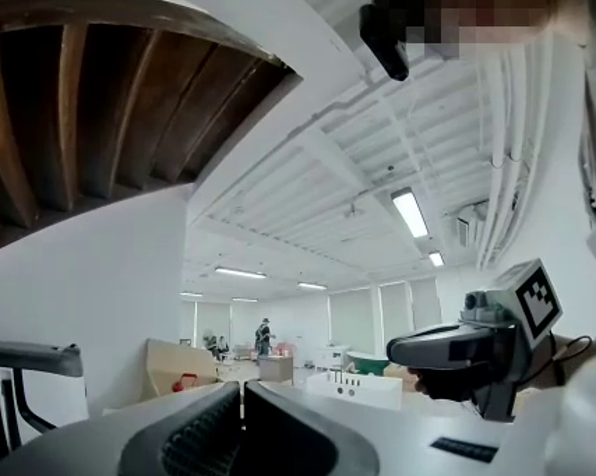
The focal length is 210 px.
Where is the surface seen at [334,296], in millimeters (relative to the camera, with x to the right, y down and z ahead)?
(1174, 1791, 6517)

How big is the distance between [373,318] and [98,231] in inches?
249.57

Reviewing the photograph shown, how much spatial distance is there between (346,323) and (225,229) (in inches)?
194.79

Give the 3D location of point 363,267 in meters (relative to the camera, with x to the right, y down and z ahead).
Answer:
(1.672, 0.704, 5.397)

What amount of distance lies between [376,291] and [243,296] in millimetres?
3830

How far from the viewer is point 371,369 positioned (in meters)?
4.648

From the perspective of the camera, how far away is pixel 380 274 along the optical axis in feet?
18.427

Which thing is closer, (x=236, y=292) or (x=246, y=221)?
(x=246, y=221)

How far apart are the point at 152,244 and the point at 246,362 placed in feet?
18.830

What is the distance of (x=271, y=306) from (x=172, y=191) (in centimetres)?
573.7

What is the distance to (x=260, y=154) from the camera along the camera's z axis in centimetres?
147.2

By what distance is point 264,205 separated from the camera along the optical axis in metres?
2.537

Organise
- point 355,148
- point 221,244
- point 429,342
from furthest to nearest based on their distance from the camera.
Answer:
point 221,244 → point 355,148 → point 429,342

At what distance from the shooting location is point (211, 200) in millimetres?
1871

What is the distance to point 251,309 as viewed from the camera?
628.2 centimetres

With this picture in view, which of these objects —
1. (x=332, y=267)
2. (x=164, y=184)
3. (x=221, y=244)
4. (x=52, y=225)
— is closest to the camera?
(x=52, y=225)

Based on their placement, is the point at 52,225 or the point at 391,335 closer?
the point at 52,225

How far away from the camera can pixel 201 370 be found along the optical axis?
126.0cm

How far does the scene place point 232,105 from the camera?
1.239 m

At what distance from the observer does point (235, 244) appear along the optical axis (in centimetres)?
329.2

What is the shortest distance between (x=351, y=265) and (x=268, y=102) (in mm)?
4348

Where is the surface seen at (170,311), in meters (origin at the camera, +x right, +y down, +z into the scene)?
(-0.962, 0.553, 1.343)

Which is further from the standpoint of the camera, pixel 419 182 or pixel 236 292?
pixel 236 292
